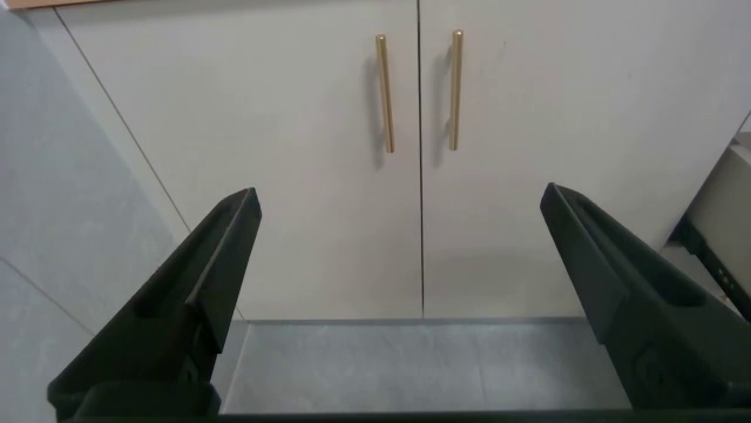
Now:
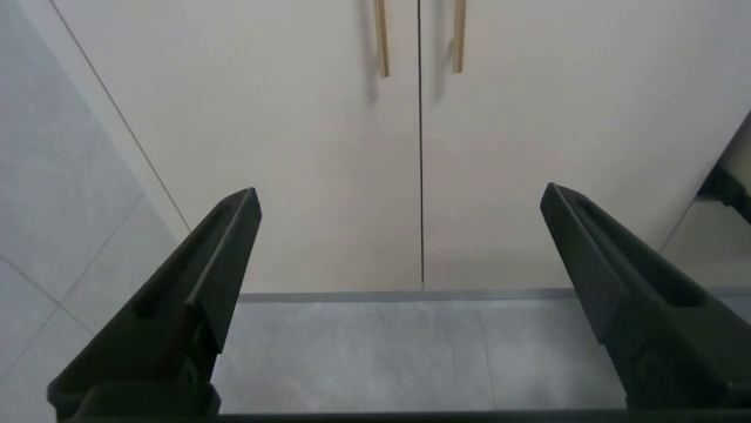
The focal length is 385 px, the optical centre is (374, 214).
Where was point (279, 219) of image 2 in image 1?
[293, 258]
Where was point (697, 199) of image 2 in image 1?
[668, 244]
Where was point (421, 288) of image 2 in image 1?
[421, 316]
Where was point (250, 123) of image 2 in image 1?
[270, 182]
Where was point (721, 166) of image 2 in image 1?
[688, 217]
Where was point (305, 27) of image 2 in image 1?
[321, 110]
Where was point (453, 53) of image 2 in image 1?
[449, 130]
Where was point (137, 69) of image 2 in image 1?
[173, 140]
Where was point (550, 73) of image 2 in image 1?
[535, 145]
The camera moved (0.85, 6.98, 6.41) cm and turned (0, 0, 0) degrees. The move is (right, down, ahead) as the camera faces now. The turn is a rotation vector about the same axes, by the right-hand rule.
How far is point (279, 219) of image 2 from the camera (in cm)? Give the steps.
In image 1: (293, 258)
Lens distortion: small
Corrected for the turn = (293, 258) rotated by (0, 0, 0) degrees = (293, 258)
Shift in y = 258 - 219 = 39 px
Pixels from centre = 258 - 214 = 44 px
Depth = (focal length * move down - pixels from centre * move ahead) / shift = (385 * 6.98 - 44 * 6.41) / 39 = (2687.3 - 282.04) / 39 = 2405.26 / 39 = 61.7 cm
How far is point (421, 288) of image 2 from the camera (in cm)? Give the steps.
In image 1: (421, 316)
Lens distortion: small
Corrected for the turn = (421, 316) rotated by (0, 0, 0) degrees = (421, 316)
Shift in y = 316 - 288 = 28 px
Pixels from centre = 316 - 214 = 102 px
Depth = (focal length * move down - pixels from centre * move ahead) / shift = (385 * 6.98 - 102 * 6.41) / 28 = (2687.3 - 653.82) / 28 = 2033.48 / 28 = 72.6 cm
